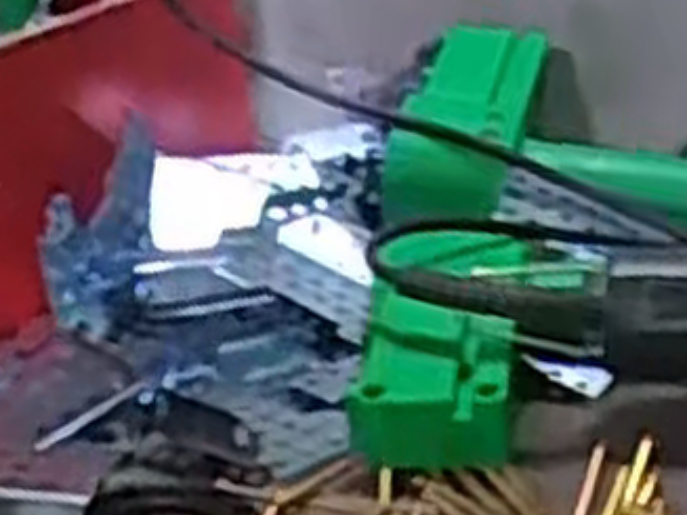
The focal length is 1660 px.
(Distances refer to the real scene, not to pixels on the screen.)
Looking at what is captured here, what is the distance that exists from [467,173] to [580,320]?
173 mm

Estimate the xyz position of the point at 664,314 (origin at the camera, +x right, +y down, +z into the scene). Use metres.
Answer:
(0.095, 0.017, 0.486)

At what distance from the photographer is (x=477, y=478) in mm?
493

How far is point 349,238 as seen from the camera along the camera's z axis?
25.89 inches

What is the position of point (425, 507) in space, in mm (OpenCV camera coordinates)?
(24, 73, 481)

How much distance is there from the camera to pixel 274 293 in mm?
609

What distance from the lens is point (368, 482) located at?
507 mm

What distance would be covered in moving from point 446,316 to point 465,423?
3.8cm

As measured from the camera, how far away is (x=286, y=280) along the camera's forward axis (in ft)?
2.030

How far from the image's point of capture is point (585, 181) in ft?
2.162

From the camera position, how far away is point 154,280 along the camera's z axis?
657 mm

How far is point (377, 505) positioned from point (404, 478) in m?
0.015

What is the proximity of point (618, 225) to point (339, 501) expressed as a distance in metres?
0.201

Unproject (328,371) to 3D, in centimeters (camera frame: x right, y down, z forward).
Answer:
(-0.5, 3.9, 57.6)

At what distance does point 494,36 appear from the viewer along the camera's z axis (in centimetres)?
73.1

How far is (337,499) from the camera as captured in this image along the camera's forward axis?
49.7 centimetres
